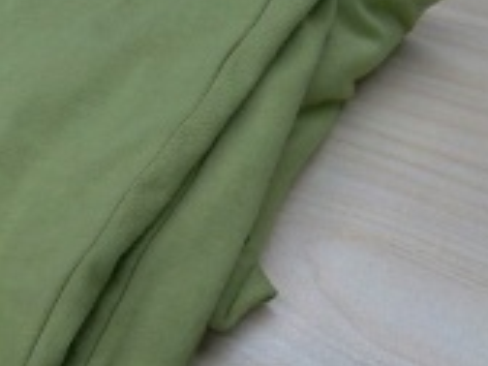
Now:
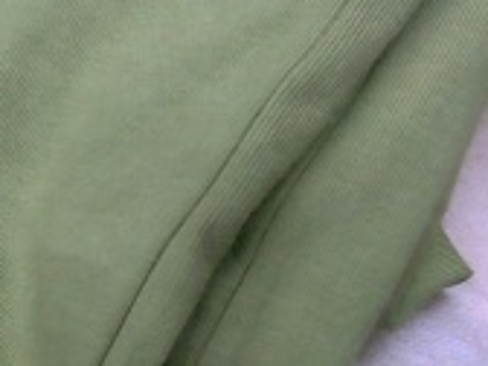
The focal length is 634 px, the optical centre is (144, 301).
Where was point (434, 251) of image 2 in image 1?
[252, 279]
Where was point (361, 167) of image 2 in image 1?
[191, 227]
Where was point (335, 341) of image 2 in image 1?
[180, 332]
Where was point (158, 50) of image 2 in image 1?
[69, 164]
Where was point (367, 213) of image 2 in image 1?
[196, 254]
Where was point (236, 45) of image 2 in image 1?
[114, 159]
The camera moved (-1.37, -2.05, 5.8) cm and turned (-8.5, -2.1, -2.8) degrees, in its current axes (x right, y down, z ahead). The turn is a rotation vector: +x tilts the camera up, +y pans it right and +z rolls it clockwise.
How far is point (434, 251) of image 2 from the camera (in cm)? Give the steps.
Match in image 1: (252, 279)
Lens distortion: small
Corrected for the turn = (252, 279) rotated by (8.5, 2.1, 2.8) degrees = (281, 189)
Disparity in x = 281 - 434 = -153 px
Pixels from centre = 281 - 144 = 137 px
Depth = (focal length * move right - pixels from centre * move ahead) / disparity = (634 * (-1.37) - 137 * 5.8) / (-153) = (-868.58 - 794.6) / (-153) = -1663.18 / (-153) = 10.9 cm
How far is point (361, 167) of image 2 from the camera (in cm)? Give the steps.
Match in image 1: (191, 227)
Lens distortion: small
Corrected for the turn = (191, 227) rotated by (8.5, 2.1, 2.8) degrees = (222, 132)
Disparity in x = 222 - 361 = -139 px
Pixels from centre = 222 - 144 = 78 px
Depth = (focal length * move right - pixels from centre * move ahead) / disparity = (634 * (-1.37) - 78 * 5.8) / (-139) = (-868.58 - 452.4) / (-139) = -1320.98 / (-139) = 9.5 cm
